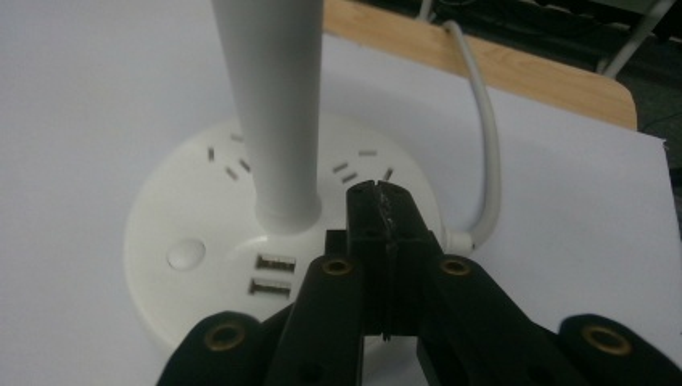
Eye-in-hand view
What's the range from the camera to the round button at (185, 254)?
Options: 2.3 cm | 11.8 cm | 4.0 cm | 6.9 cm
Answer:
11.8 cm
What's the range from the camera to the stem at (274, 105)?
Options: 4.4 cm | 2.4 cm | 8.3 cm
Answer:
8.3 cm
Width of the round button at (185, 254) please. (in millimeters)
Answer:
12 mm
